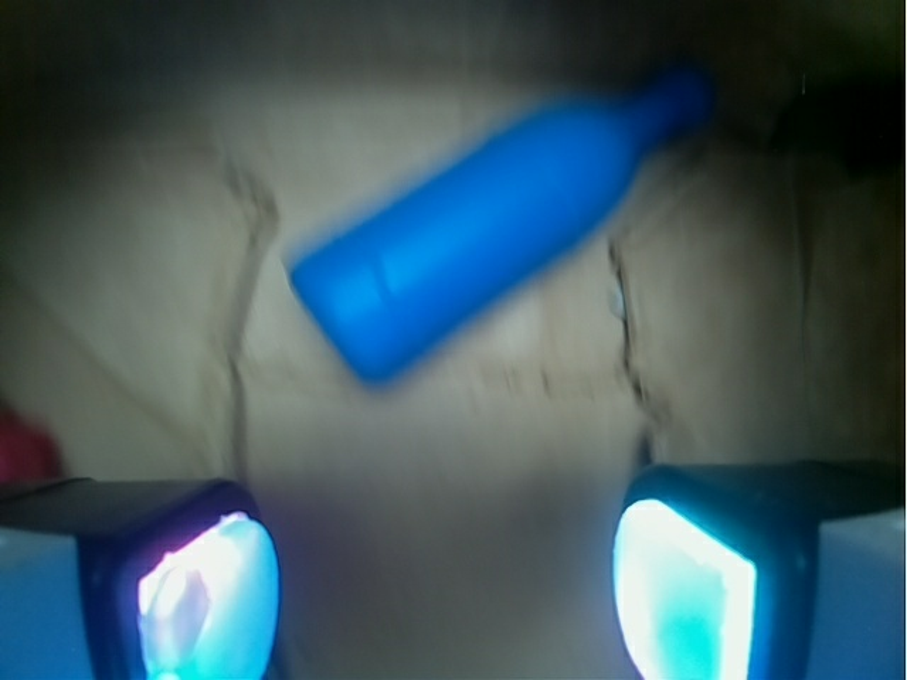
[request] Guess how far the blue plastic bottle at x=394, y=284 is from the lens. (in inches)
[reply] about 3.7 inches
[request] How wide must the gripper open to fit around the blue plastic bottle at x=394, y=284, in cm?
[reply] about 3.0 centimeters
